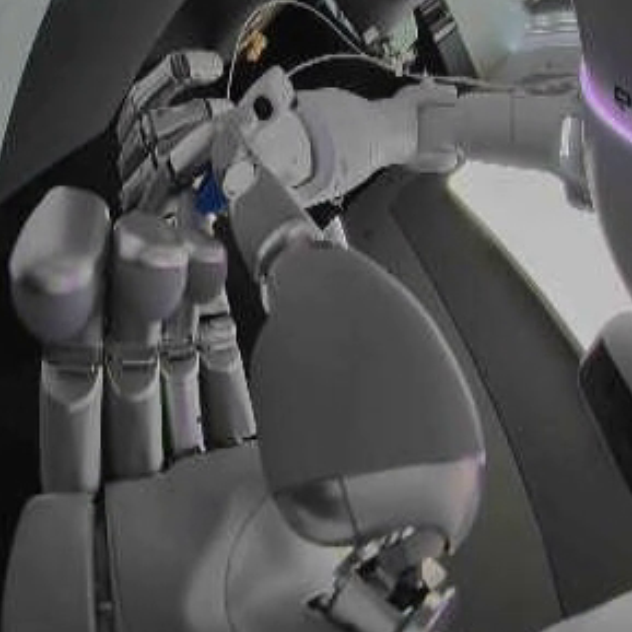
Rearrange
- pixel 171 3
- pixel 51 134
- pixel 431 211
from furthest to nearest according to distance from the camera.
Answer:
1. pixel 431 211
2. pixel 171 3
3. pixel 51 134

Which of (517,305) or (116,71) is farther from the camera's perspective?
(517,305)

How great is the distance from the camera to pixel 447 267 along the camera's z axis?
192.3cm

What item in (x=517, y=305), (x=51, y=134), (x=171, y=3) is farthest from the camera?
(x=517, y=305)

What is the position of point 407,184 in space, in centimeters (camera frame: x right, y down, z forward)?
(86.4, -92.6, 255.4)

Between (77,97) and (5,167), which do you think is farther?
(77,97)

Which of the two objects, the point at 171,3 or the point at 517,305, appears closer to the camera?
the point at 171,3

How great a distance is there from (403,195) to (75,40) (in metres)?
2.616

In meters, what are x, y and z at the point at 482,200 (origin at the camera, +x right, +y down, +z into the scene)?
(1.160, -0.589, 1.827)

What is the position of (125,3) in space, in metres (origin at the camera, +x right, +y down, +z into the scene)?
(-0.260, -0.364, 0.265)

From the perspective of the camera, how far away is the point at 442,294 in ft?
6.109

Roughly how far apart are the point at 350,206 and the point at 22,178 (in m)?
2.876

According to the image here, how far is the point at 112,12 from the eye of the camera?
25.2 cm

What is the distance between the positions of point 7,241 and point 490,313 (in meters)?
2.140

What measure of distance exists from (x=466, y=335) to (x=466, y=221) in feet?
2.376

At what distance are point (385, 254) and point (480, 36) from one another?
7.079 ft

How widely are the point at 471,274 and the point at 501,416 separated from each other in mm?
751

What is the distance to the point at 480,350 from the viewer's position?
1.558 m

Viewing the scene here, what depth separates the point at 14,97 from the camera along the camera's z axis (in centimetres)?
17.2

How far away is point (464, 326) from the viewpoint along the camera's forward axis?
1.676 metres

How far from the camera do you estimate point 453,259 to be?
1920 millimetres

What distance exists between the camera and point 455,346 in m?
1.654

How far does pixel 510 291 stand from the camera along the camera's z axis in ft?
5.135
